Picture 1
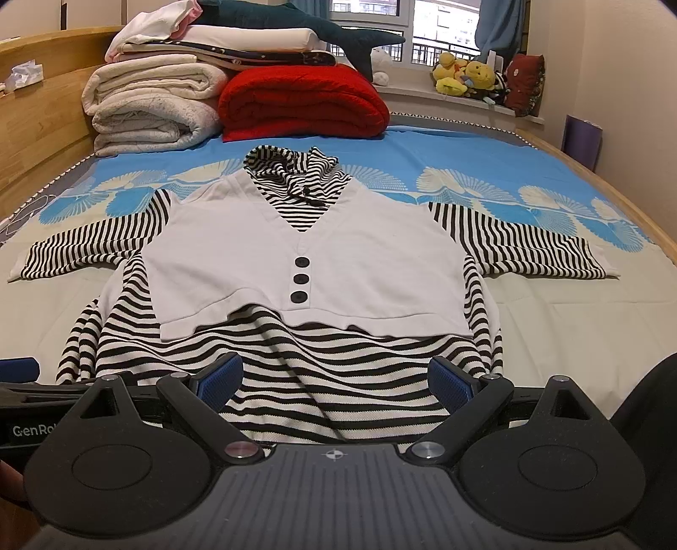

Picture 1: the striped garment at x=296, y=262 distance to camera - 44 cm
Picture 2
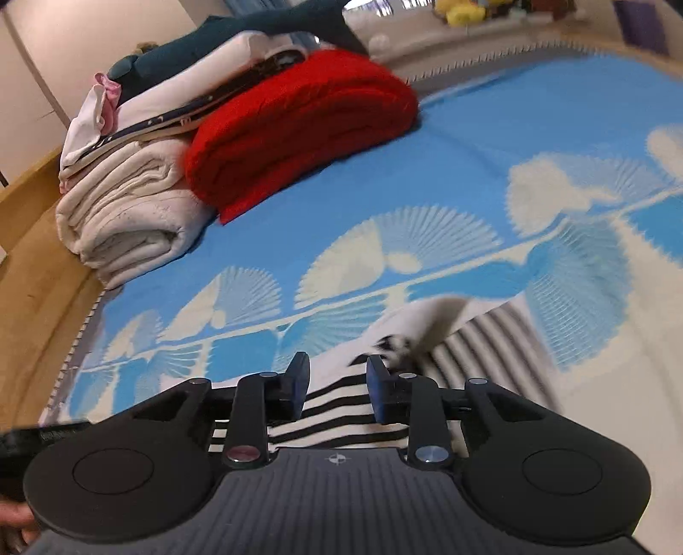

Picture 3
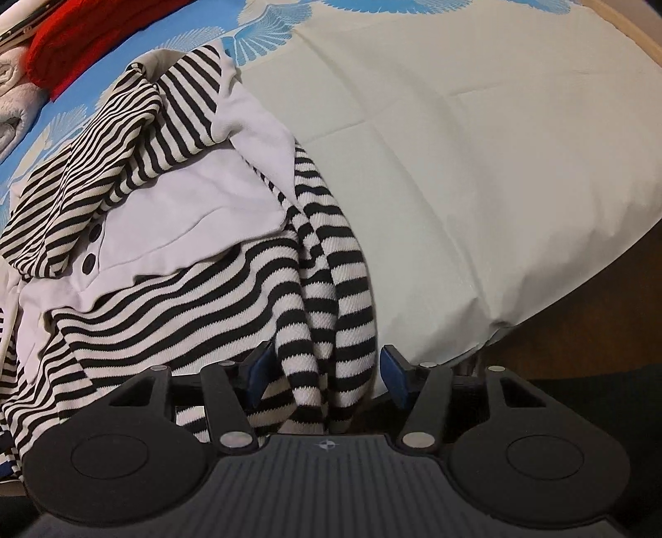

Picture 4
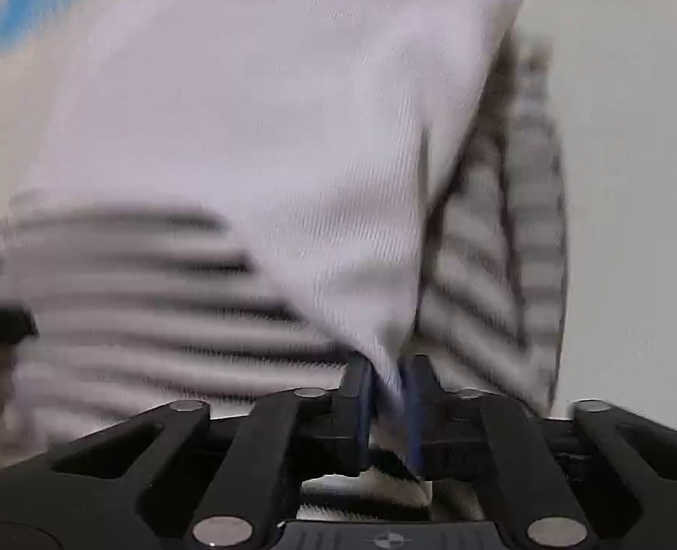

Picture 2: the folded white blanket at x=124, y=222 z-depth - 74 cm
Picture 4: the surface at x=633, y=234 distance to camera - 20 cm
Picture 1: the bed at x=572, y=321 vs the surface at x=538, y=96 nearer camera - the bed at x=572, y=321
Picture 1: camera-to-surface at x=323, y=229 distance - 51 cm
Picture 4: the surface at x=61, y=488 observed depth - 6 cm
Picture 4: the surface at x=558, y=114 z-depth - 23 cm
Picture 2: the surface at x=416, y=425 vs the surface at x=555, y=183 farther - the surface at x=555, y=183
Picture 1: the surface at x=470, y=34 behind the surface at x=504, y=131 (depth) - 33 cm
